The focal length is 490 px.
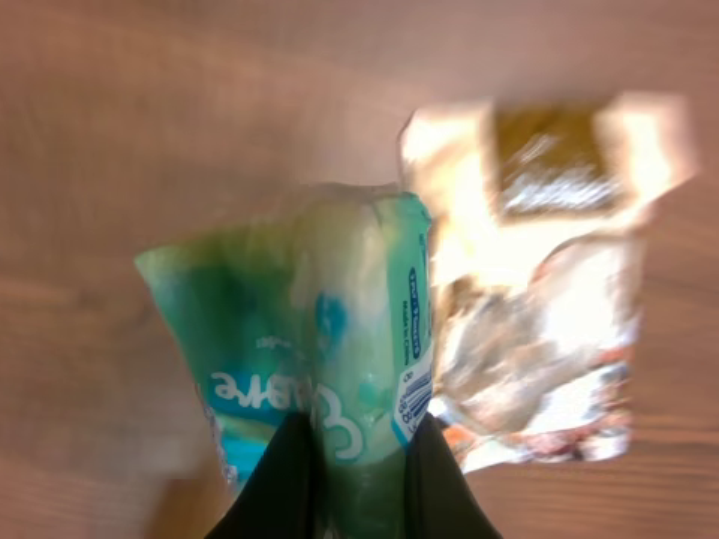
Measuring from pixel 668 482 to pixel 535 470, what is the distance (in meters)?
0.100

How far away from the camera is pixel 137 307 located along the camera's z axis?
294 millimetres

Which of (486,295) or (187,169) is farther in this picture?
(486,295)

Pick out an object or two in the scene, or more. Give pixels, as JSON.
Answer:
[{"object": "green packet", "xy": [304, 324]}]

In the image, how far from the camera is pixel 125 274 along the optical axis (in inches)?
11.42

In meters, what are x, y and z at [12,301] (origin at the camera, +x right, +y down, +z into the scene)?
(-0.212, 0.020, 0.285)

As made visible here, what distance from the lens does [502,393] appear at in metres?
0.326

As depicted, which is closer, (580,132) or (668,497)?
(580,132)

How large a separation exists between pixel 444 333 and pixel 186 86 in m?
0.216

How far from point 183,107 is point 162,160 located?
0.111ft

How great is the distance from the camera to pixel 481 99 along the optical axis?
297 mm

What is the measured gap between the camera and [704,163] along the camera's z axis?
0.319 meters

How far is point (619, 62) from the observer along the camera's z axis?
0.303 m

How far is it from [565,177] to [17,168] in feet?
1.087

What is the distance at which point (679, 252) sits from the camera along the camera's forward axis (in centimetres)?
32.6

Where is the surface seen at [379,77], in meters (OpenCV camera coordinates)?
(0.012, -0.114, 0.289)

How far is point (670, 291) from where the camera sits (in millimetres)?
329
